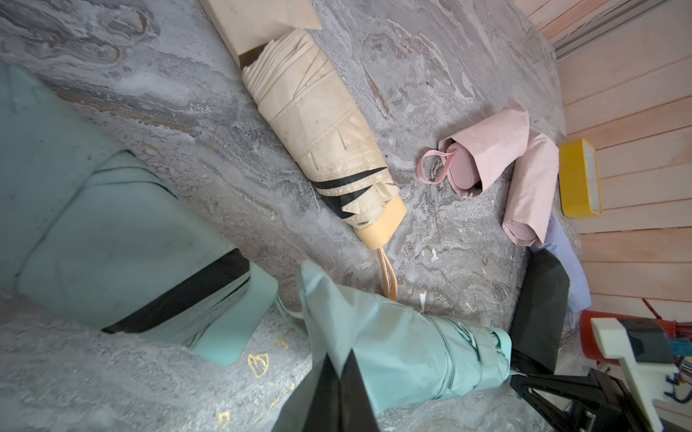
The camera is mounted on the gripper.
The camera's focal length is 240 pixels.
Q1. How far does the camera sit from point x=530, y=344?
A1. roughly 31.4 cm

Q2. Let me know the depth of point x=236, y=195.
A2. roughly 16.5 cm

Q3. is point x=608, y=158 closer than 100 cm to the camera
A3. yep

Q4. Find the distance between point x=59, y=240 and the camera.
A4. roughly 9.4 cm

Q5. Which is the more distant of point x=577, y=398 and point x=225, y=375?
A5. point x=577, y=398

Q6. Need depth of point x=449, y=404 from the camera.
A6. roughly 25.7 cm

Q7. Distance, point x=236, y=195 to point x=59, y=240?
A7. roughly 8.4 cm

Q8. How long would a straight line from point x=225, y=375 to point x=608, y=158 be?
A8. roughly 83.7 cm

